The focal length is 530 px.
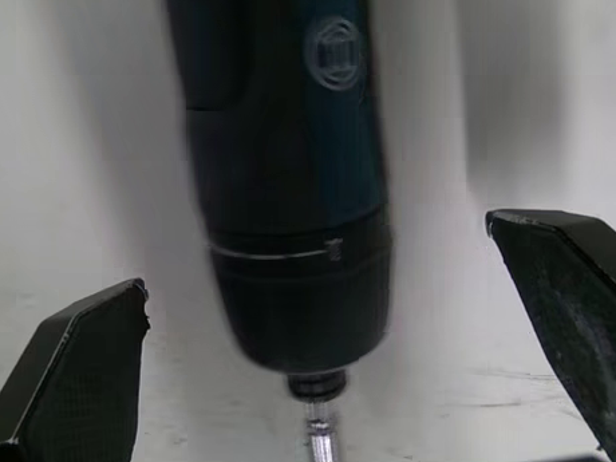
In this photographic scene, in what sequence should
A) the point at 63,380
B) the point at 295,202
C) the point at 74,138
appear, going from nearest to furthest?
the point at 63,380 < the point at 295,202 < the point at 74,138

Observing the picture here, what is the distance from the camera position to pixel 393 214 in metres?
0.123

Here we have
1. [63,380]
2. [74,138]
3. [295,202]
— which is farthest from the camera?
[74,138]

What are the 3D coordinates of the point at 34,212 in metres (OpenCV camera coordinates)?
(-0.082, -0.006, 0.152)

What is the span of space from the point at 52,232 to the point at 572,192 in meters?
0.138

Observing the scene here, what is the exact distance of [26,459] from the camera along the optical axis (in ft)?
0.200

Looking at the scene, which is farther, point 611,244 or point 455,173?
point 455,173

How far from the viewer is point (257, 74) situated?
0.265 feet

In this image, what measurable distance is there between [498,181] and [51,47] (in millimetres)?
113

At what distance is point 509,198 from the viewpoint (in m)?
0.116

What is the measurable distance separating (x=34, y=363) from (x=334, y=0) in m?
0.070

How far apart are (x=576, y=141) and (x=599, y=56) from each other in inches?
0.65

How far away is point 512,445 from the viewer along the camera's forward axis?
0.459 feet

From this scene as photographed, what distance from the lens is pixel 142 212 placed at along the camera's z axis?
0.140 meters

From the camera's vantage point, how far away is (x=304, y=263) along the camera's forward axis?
9.8 centimetres

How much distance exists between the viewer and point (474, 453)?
144 millimetres

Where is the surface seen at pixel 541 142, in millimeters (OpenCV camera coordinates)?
(48, -18, 111)

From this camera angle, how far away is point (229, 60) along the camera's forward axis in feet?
0.262

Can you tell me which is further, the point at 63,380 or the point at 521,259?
the point at 521,259

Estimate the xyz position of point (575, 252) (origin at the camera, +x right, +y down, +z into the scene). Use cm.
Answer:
(3.9, 0.3, 7.8)

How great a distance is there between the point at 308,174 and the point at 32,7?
0.294 feet

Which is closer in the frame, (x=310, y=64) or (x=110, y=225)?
(x=310, y=64)
